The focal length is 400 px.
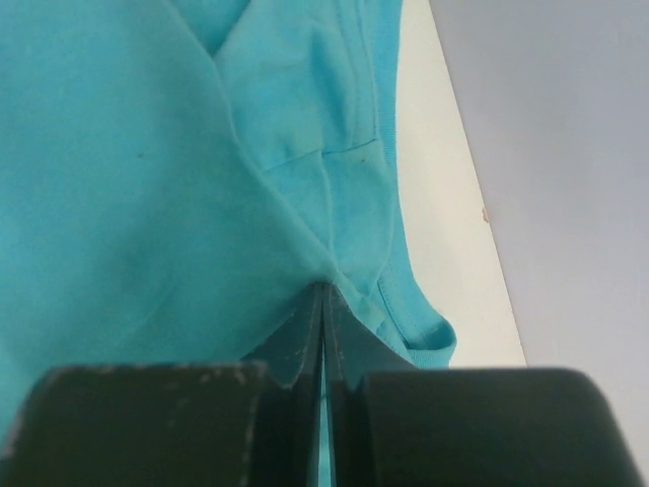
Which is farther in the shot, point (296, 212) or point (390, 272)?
point (390, 272)

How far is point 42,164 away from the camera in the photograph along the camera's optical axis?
0.097 metres

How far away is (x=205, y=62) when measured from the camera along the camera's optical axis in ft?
0.361

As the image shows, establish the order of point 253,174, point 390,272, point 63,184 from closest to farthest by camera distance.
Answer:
point 63,184 < point 253,174 < point 390,272

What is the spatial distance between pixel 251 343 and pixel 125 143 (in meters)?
0.071

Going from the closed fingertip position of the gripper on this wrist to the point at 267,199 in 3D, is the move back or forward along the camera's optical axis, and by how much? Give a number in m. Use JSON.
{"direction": "back", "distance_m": 0.025}

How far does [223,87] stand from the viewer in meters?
0.115

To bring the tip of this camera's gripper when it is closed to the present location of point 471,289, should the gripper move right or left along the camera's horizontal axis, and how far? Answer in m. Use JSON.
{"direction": "right", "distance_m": 0.086}

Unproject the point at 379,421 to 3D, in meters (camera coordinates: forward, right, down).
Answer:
(0.029, 0.004, 0.013)

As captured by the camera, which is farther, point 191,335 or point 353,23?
point 353,23

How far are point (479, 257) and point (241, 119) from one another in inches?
6.44

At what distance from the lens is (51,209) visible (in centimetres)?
10.0

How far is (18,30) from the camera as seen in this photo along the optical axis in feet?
0.298

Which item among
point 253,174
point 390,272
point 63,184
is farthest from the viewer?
point 390,272

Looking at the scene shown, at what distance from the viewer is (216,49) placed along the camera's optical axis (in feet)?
0.379

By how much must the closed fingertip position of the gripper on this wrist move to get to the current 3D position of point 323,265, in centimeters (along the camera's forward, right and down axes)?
(-1.4, 0.1, -1.0)

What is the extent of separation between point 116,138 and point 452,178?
0.155 m

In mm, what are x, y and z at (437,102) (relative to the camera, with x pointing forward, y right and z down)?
(183, 53, -65)

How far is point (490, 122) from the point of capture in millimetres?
191

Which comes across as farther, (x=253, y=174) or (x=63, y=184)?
(x=253, y=174)

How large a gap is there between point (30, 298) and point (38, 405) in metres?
0.087

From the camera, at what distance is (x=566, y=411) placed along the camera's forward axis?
2.9cm

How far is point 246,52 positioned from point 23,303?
92 millimetres

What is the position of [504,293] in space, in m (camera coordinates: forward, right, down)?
(0.249, 0.115, 0.033)

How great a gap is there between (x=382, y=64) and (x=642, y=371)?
8.81 inches

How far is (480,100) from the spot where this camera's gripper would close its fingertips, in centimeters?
12.1

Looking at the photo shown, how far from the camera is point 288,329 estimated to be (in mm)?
99
